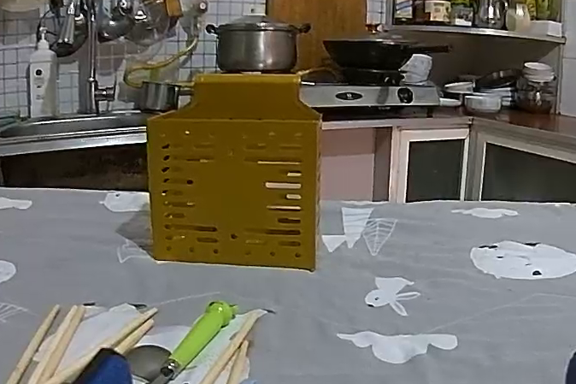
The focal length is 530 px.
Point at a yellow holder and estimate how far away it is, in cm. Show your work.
Pixel: (235, 180)
Edges: (147, 169), (320, 172)
Size in the image = √((320 − 147)² + (172 − 169)²) = 173 px
Actual size ≈ 15.4 cm
Depth = focal length × actual size / size in the image = 530 × 15.4 / 173 = 47.2 cm
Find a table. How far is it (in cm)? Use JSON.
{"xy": [430, 282], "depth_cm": 43.7}
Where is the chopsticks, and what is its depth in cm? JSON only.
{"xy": [61, 368], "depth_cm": 27.9}
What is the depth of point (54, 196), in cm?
61.8
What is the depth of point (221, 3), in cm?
174.0
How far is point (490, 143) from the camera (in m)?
1.67
